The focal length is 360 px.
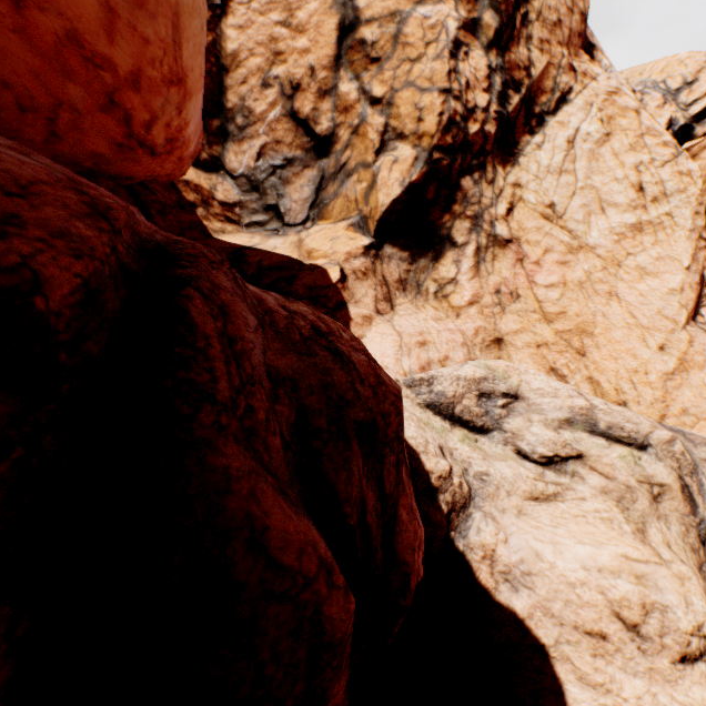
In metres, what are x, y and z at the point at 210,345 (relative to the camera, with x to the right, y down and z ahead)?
(-1.00, -0.05, 2.47)

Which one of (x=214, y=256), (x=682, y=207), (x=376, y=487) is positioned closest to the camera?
(x=376, y=487)

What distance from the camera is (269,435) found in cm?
260

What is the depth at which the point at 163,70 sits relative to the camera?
5068 mm

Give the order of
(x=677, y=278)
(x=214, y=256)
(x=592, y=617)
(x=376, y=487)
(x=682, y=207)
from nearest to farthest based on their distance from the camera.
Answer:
(x=376, y=487) → (x=214, y=256) → (x=592, y=617) → (x=677, y=278) → (x=682, y=207)

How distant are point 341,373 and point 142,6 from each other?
5.22 m

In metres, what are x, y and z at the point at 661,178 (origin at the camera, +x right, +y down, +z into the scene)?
(13.82, -7.85, 15.94)

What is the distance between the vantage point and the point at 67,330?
1.75 meters

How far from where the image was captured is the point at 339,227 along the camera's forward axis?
13.1 m

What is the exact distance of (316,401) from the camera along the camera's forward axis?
3212 millimetres

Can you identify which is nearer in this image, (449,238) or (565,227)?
(449,238)

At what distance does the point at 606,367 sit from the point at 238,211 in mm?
15178

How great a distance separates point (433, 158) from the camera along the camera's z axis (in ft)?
42.2

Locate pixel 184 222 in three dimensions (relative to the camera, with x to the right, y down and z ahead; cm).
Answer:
(-571, -442, 1201)

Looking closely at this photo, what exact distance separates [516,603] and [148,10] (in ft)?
33.4

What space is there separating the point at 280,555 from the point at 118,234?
2.27 meters

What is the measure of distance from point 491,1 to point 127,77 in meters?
15.8

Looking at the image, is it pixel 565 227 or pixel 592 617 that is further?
pixel 565 227

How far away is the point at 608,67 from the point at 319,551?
89.2 feet

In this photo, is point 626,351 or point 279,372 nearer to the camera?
point 279,372

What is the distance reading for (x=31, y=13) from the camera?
12.4 ft

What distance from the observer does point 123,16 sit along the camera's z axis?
4.33 metres

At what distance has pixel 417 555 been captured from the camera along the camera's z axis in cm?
341
